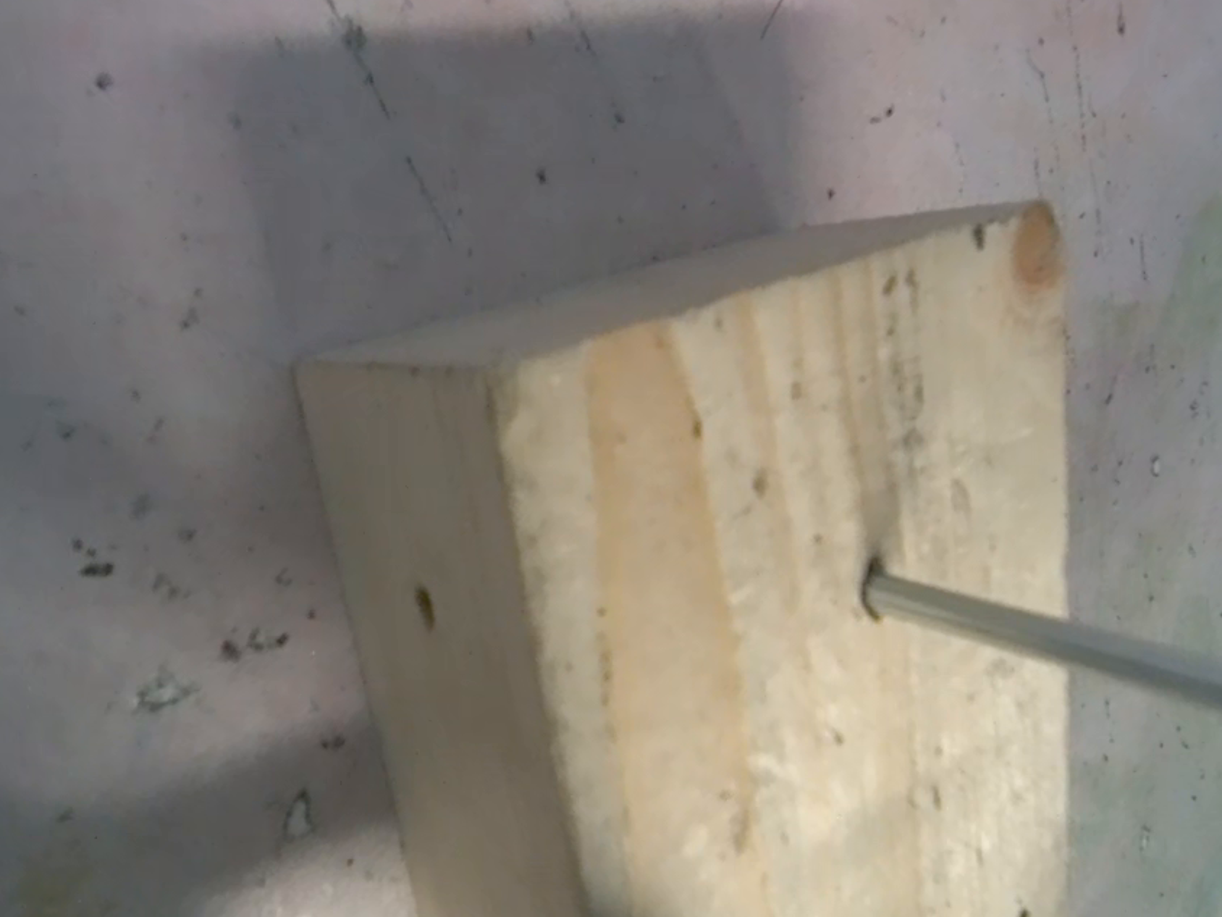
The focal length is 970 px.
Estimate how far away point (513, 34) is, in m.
0.111
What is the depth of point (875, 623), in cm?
10.0
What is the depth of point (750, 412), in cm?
8.7
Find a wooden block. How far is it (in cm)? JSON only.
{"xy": [731, 794], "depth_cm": 9.1}
